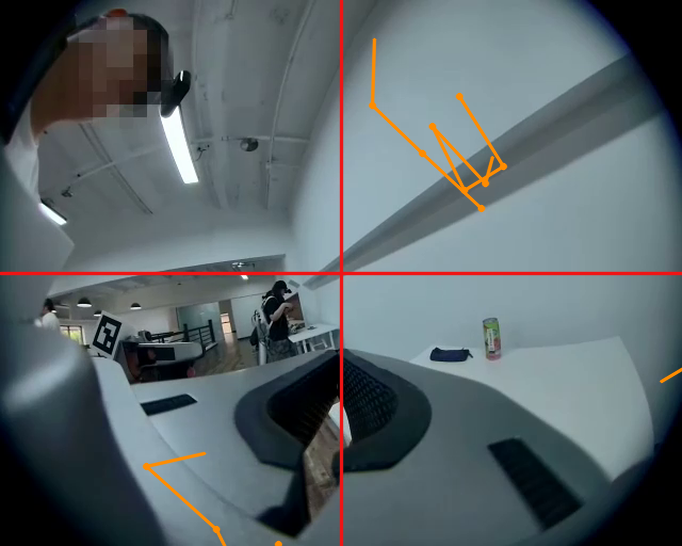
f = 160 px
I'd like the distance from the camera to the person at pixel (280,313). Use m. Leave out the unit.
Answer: 1.94
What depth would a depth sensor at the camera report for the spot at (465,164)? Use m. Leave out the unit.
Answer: 0.46
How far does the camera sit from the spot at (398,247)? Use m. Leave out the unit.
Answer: 1.05
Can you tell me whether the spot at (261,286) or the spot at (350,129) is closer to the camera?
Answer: spot at (350,129)
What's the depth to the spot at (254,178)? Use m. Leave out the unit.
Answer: 2.33
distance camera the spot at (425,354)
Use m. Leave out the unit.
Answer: 0.66
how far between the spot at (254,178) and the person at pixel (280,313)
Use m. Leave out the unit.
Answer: 2.27
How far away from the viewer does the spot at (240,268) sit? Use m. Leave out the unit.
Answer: 3.75
